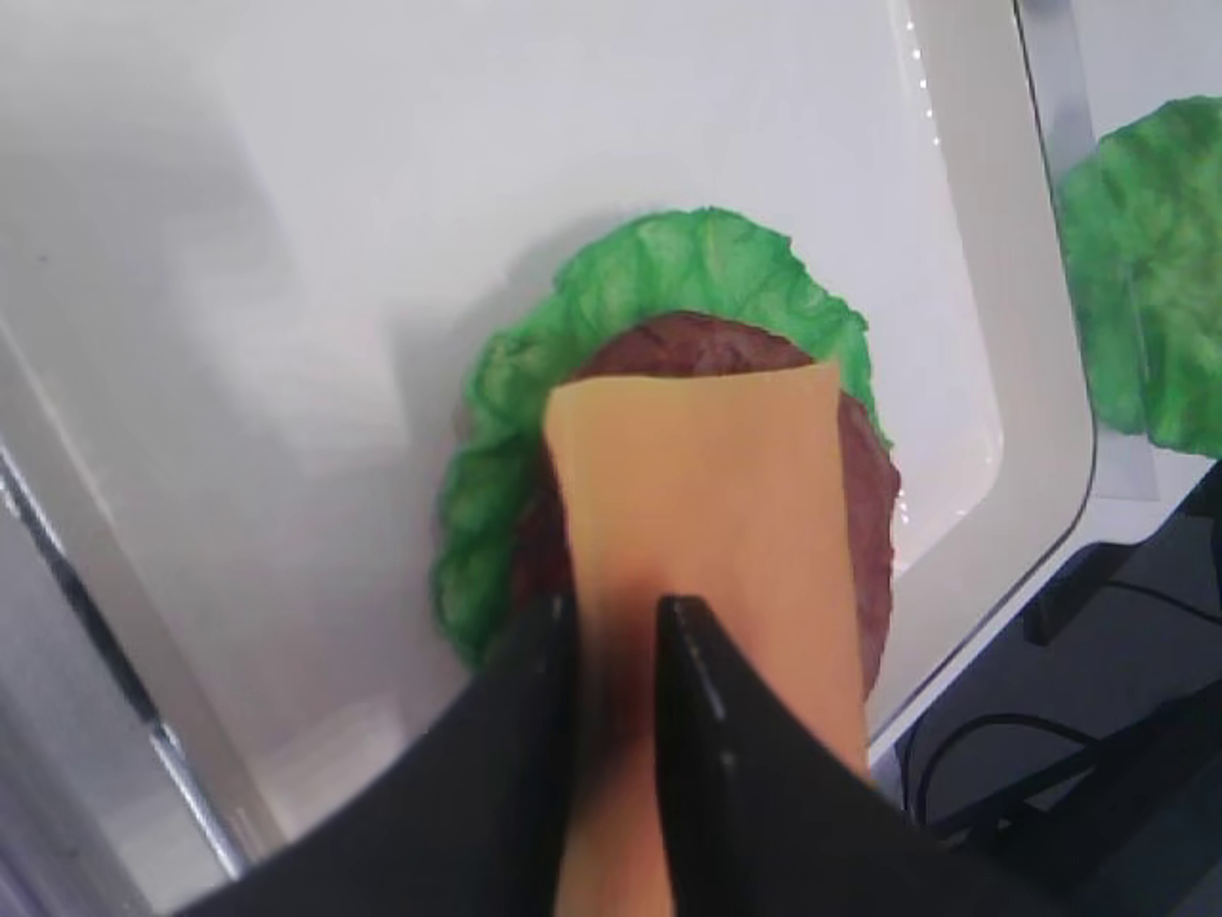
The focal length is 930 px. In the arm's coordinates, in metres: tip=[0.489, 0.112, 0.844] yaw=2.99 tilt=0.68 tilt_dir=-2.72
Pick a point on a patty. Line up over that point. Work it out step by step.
Patty: pixel (676, 344)
Where the gripper would land: (464, 577)
Offset right in the picture ≈ 0.028 m
Offset up in the picture ≈ 0.040 m
Picture right, in the arm's axes = (cos(yaw), sin(yaw)) = (cos(2.99), sin(2.99)) = (-0.989, 0.151)
Picture up, in the arm's axes = (-sin(yaw), cos(yaw)) = (-0.151, -0.989)
Move = offset right × picture right + offset up × picture up = 0.028 × (-0.989, 0.151) + 0.040 × (-0.151, -0.989) = (-0.034, -0.035) m
New position = tip + move = (0.489, 0.112) + (-0.034, -0.035) = (0.455, 0.077) m
Distance to move = √((-0.034)² + (-0.035)²) = 0.049 m
Lined up already (within 0.02 m)? 0.049 ≥ 0.02, so no
